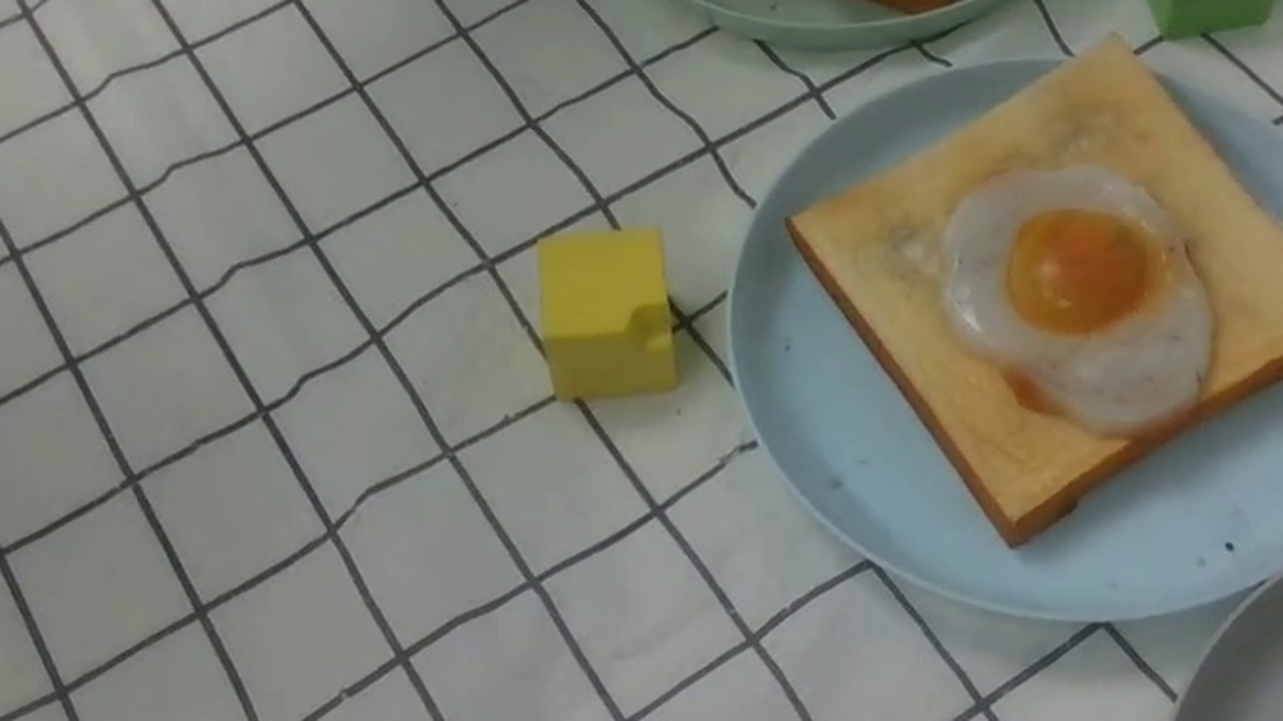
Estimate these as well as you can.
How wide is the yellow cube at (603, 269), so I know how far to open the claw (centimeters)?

approx. 3.6 cm

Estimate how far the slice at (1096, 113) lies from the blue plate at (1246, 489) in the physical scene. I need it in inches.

approx. 4.7 in

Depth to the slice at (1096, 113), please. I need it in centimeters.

approx. 50.4 cm

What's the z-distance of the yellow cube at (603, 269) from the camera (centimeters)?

approx. 47.9 cm

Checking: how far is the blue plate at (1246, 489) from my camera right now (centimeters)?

approx. 46.5 cm

